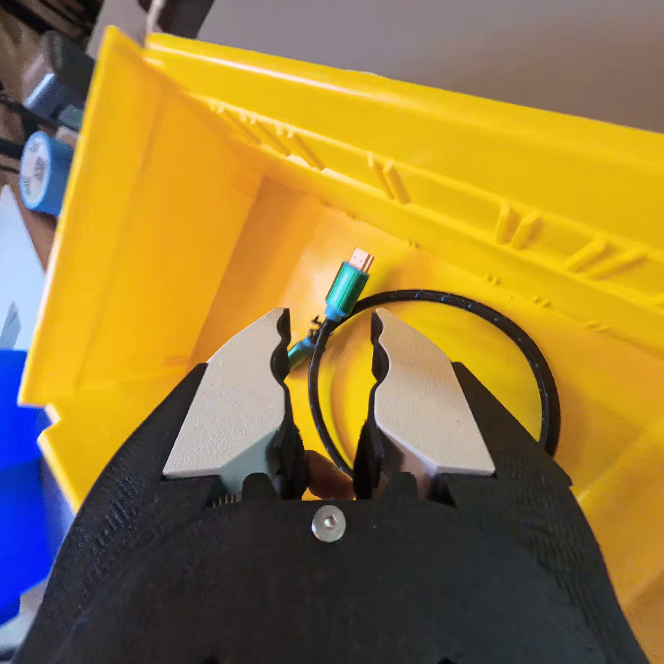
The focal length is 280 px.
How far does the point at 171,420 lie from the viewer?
7.3cm

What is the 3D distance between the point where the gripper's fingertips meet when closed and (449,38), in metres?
0.167

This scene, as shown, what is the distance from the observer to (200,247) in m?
0.207

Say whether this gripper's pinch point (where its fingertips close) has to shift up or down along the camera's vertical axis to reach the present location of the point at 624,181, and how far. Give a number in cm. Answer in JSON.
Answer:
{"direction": "up", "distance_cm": 1.9}

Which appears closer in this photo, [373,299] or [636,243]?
[636,243]

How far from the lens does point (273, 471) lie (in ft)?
0.239

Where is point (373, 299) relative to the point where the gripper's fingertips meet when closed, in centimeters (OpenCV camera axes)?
(2.5, -1.0, 2.1)

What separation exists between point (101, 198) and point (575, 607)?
0.227 meters

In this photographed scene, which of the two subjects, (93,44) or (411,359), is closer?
(411,359)

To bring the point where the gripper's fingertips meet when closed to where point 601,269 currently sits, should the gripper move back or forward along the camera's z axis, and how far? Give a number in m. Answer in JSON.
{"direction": "back", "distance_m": 0.064}

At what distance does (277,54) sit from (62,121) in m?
0.270

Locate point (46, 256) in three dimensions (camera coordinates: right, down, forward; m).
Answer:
(-0.349, -0.092, 0.341)

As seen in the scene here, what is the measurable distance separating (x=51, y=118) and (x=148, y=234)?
10.79 inches

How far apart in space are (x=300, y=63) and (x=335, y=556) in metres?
0.119

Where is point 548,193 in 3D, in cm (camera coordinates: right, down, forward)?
(5.1, -3.3, 6.6)

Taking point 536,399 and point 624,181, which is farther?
point 536,399

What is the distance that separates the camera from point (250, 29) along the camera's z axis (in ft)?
0.726

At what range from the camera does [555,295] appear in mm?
115

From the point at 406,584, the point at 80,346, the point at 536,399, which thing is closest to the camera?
the point at 406,584

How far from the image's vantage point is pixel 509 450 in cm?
6.5

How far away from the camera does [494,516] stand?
0.054 metres

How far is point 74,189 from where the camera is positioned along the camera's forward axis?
5.61 inches

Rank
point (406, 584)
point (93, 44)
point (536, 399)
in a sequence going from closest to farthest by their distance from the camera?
point (406, 584), point (536, 399), point (93, 44)

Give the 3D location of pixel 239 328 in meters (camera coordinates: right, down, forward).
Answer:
(-0.075, -0.003, 0.227)

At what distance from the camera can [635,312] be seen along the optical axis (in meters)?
0.092

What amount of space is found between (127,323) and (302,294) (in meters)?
0.125
